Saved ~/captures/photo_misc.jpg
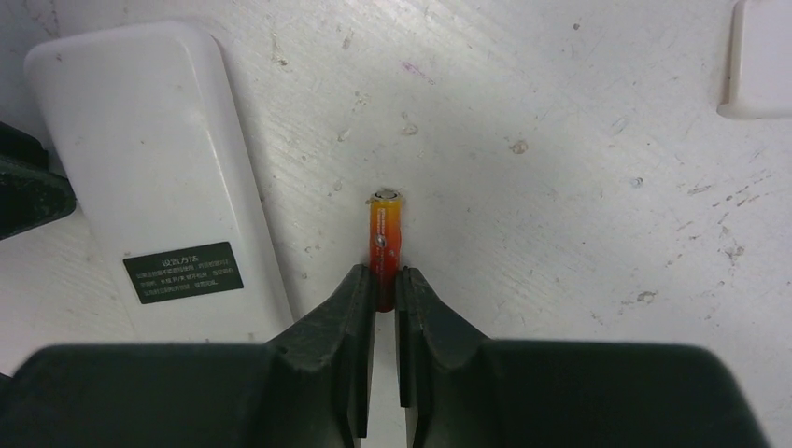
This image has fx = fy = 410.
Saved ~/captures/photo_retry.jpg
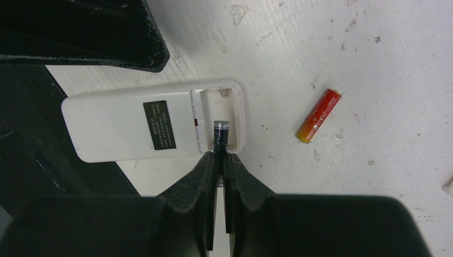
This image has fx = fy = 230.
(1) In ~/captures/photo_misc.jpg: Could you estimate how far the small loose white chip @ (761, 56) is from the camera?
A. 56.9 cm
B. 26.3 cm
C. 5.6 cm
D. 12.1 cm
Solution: D.
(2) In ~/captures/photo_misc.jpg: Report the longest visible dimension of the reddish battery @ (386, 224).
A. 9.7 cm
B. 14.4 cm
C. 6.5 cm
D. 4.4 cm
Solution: D.
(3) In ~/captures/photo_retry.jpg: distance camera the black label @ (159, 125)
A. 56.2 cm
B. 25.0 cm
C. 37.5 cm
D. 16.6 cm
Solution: D.
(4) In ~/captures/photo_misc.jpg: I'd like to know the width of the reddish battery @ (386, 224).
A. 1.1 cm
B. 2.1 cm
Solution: A.
